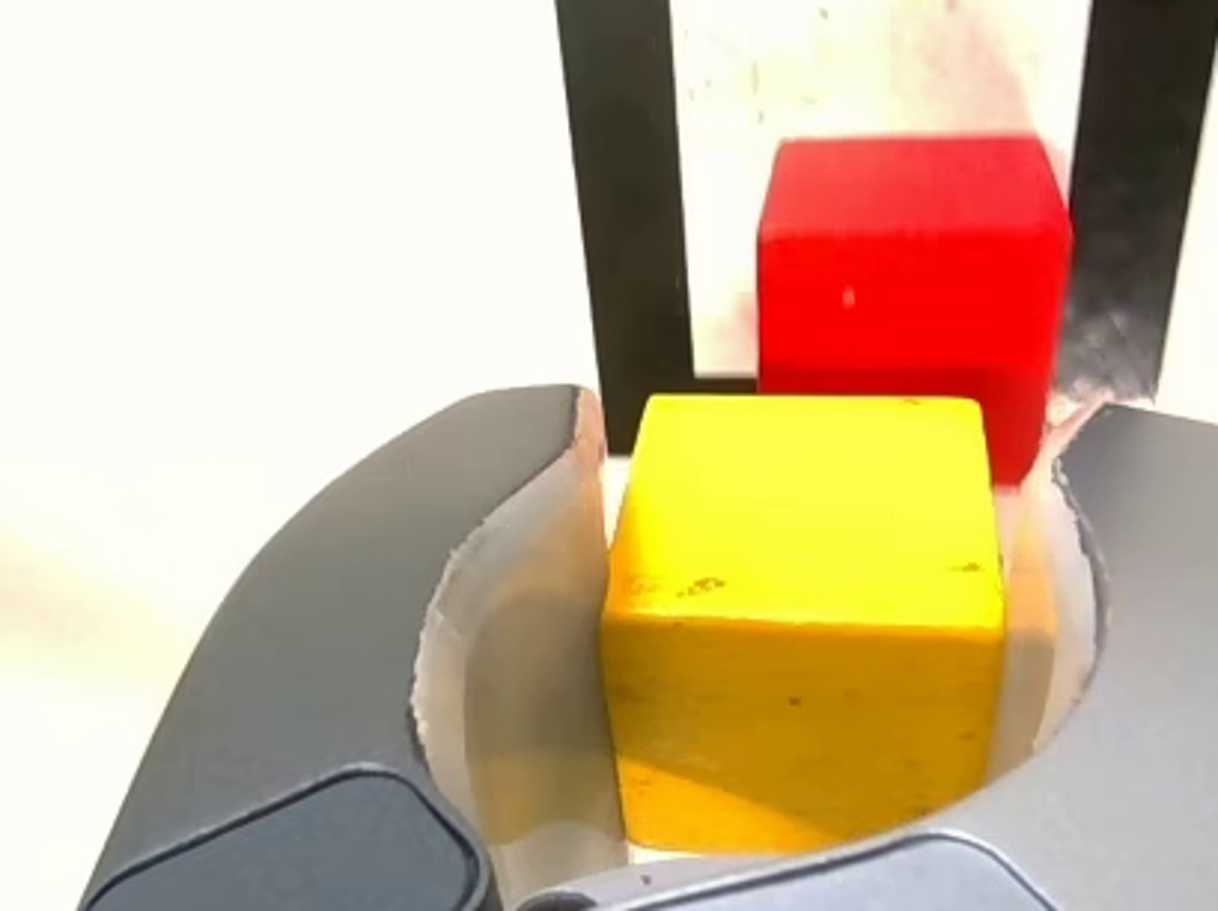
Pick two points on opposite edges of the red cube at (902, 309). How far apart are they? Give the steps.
Physical size ≈ 4.0 cm
Edge pixels: (757, 309), (1064, 309)
Size in pixels = 1064 - 757 = 307 px
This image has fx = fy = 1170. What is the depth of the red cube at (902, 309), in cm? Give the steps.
Depth = focal length · physical size / size in pixels = 1170 · 4.0 / 307 = 15.2 cm
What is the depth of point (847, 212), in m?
0.157
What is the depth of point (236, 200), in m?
0.213
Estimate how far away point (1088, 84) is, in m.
0.174
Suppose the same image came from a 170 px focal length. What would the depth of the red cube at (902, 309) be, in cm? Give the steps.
Depth = focal length · physical size / size in pixels = 170 · 4.0 / 307 = 2.2 cm
